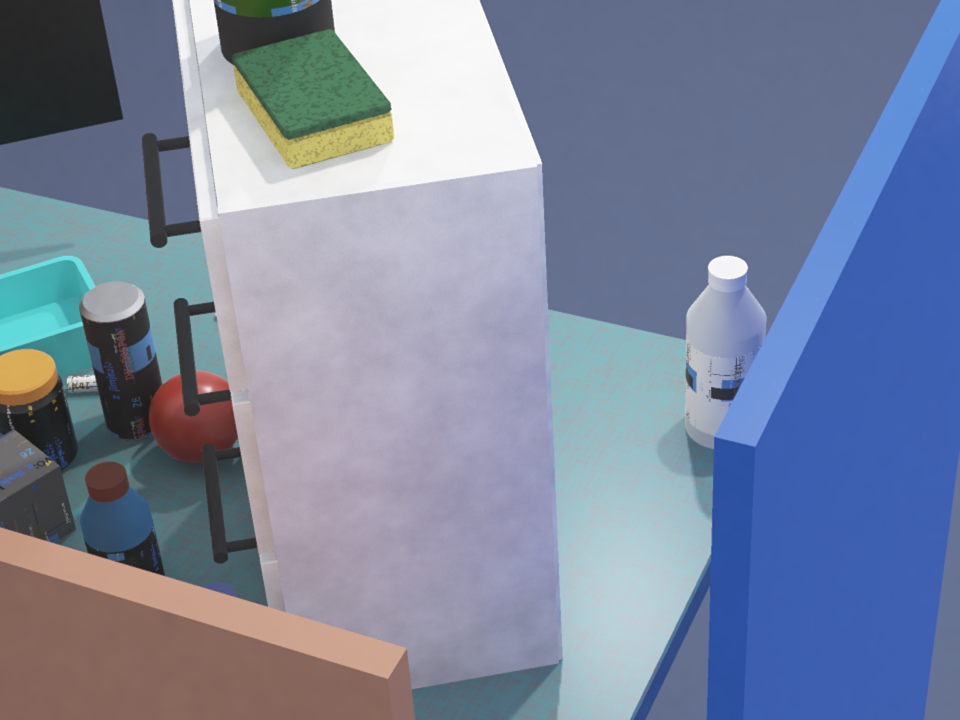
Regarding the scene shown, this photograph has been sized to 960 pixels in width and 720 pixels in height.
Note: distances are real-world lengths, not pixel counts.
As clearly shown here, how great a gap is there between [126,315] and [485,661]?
16.27 inches

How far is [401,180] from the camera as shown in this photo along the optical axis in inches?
44.97

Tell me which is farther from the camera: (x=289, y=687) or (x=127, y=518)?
(x=127, y=518)

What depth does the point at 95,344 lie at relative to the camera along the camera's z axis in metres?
1.573

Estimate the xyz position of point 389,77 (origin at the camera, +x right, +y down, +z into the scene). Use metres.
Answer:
(-0.058, -0.180, 1.236)

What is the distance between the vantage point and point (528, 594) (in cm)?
136.7

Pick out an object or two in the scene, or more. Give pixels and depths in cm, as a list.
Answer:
- jar (36, 404): 155.8 cm
- sponge (313, 98): 116.9 cm

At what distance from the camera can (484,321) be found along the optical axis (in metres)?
1.210

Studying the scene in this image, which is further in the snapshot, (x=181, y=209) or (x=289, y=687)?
(x=181, y=209)

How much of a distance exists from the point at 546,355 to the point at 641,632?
0.962 ft

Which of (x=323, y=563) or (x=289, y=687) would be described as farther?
(x=323, y=563)

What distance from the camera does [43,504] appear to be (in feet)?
4.978

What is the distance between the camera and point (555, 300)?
311.5 centimetres

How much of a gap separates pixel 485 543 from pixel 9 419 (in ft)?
1.486

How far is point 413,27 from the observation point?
1285 millimetres

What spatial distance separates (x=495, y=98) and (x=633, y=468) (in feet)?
1.506

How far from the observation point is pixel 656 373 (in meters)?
1.668

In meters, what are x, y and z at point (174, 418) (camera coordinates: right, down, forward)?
(-0.246, 0.047, 1.566)
